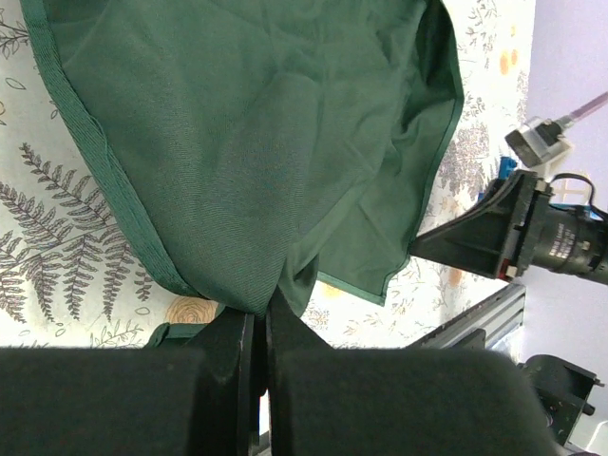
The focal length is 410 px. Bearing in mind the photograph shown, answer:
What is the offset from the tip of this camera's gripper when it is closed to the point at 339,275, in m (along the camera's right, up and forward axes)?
(0.046, -0.022, 0.217)

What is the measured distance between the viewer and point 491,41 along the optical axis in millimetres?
562

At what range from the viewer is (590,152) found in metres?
0.705

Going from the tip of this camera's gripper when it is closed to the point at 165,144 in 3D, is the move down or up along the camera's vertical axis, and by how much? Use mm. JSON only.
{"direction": "up", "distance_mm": 57}

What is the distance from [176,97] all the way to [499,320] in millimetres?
686

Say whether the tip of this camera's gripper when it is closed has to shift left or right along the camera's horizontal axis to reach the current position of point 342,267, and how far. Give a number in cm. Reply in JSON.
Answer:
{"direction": "right", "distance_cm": 4.9}

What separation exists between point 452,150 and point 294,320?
46.4 centimetres

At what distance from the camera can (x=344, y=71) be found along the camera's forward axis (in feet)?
0.998

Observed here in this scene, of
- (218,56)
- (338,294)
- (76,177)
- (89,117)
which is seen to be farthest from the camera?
(338,294)

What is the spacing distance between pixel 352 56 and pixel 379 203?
0.135m

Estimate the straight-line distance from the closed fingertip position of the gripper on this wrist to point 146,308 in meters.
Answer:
0.121

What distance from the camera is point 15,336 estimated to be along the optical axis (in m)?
0.186

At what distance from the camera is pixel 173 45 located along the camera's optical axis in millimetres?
197

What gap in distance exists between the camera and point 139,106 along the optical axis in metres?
0.173

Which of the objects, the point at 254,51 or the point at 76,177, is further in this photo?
the point at 254,51

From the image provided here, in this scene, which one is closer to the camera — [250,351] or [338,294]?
[250,351]

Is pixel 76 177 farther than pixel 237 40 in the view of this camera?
No

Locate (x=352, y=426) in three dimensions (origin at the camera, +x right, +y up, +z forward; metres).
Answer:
(0.004, -0.015, 0.030)

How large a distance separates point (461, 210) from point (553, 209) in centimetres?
15.8

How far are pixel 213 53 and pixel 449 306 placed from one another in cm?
46.3

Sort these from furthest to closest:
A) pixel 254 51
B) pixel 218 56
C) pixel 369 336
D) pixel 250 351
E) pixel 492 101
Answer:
1. pixel 492 101
2. pixel 369 336
3. pixel 254 51
4. pixel 218 56
5. pixel 250 351

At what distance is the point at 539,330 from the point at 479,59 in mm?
529

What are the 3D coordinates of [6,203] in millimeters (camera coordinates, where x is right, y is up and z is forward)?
(-139, 11, 177)

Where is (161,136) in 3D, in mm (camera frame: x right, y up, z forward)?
(-62, 40, 173)

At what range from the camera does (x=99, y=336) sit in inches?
8.52

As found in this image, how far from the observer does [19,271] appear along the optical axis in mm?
184

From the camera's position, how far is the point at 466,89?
0.524 m
